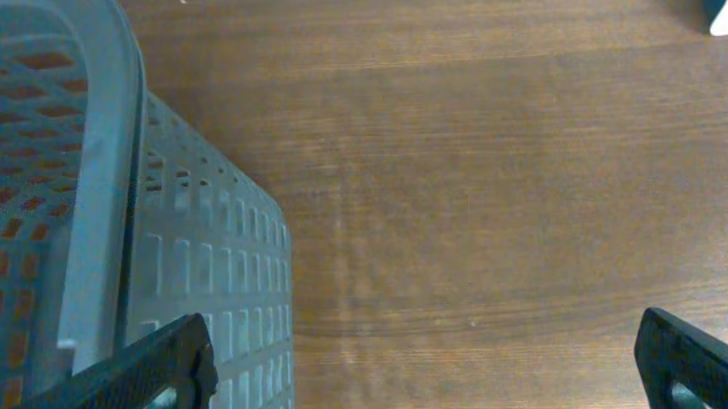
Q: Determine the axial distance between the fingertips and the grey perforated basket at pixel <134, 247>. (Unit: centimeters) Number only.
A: 4.9
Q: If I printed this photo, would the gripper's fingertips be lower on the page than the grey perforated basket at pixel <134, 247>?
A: yes
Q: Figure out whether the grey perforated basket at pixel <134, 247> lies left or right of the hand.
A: left
